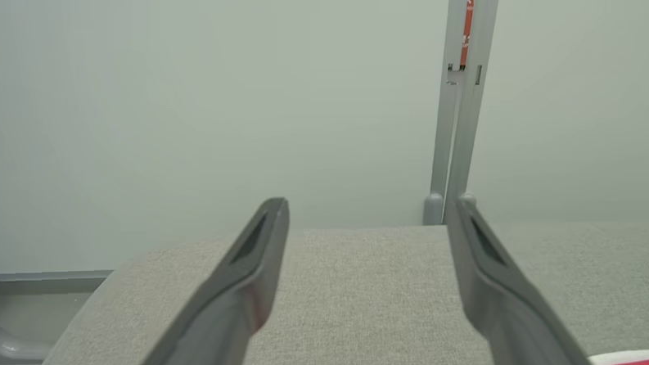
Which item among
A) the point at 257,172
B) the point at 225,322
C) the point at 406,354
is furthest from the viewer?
the point at 257,172

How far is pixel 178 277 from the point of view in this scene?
0.447 meters

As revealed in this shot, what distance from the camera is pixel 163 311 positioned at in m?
0.403

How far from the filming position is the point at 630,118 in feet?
2.344

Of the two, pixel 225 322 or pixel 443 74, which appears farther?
pixel 443 74

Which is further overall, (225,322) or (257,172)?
(257,172)

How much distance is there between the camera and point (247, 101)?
728mm

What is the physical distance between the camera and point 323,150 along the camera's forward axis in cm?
77.1

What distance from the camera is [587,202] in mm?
806

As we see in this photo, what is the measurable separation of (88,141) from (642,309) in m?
0.871

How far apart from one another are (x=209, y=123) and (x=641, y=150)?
33.19 inches

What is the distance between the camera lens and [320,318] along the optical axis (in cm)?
37.3

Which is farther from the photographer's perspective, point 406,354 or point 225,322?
point 406,354

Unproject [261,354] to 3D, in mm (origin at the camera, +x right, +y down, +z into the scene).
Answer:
(-54, 149, 345)

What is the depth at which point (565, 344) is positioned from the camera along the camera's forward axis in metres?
0.065

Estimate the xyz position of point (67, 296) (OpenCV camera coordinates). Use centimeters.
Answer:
(-58.1, 25.9, 93.1)

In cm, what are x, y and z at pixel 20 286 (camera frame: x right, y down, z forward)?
(-68.9, 23.7, 93.1)

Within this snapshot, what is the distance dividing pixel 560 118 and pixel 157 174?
77.9 cm

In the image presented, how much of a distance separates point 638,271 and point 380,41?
49.6cm

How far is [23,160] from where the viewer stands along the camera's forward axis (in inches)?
31.00

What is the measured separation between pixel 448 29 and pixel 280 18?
0.278 m

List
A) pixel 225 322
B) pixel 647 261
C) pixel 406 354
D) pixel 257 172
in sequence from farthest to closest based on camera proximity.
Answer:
pixel 257 172 → pixel 647 261 → pixel 406 354 → pixel 225 322

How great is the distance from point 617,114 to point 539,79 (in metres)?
0.180
